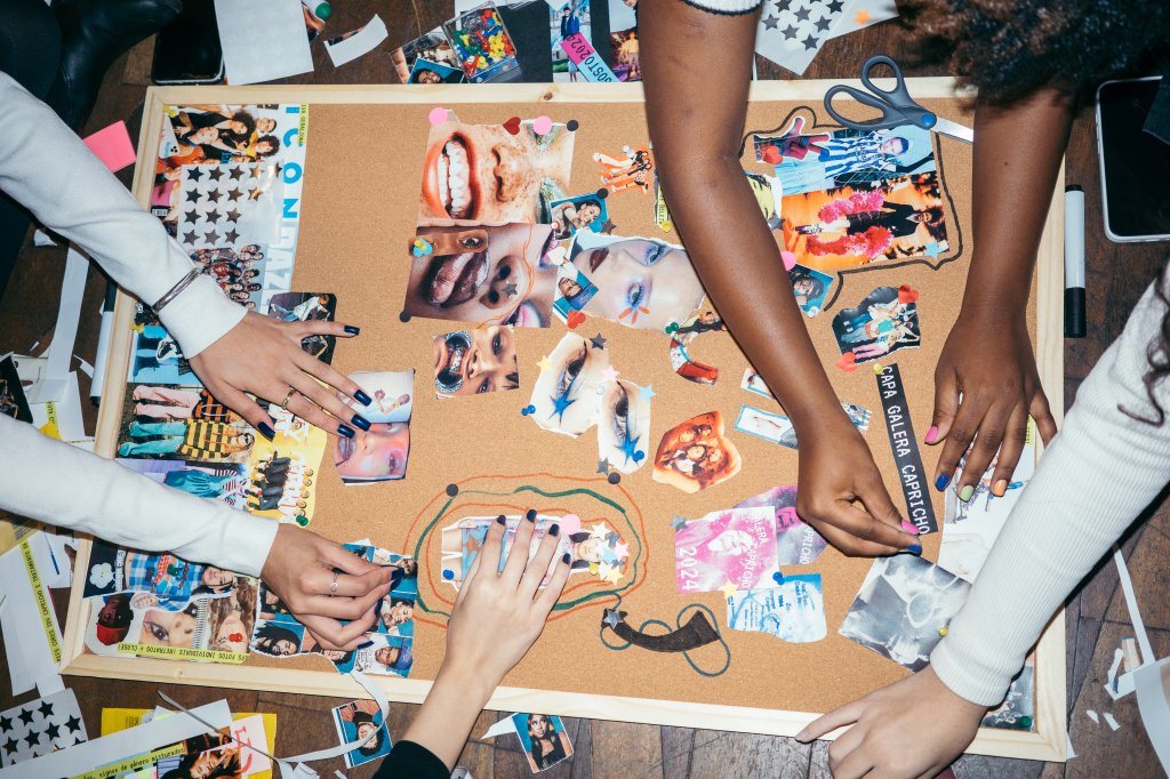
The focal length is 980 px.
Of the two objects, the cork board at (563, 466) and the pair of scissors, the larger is the cork board.
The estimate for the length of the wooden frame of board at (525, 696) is 35.6 in.
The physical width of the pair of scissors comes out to 2.3 in.
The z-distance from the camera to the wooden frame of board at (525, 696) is 34.7 in.
